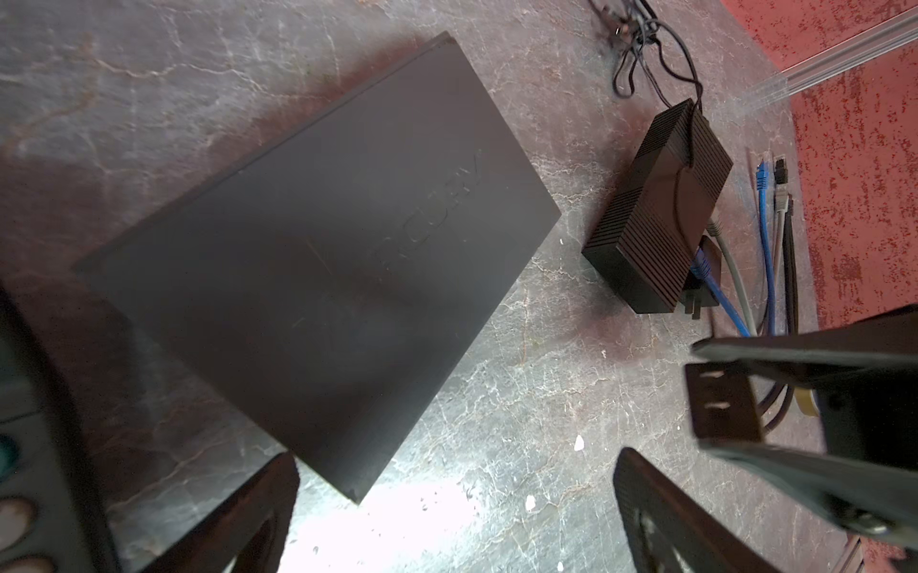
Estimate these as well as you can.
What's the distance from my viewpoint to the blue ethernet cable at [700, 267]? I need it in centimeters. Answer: 26.4 cm
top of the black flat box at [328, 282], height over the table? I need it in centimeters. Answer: 2.7 cm
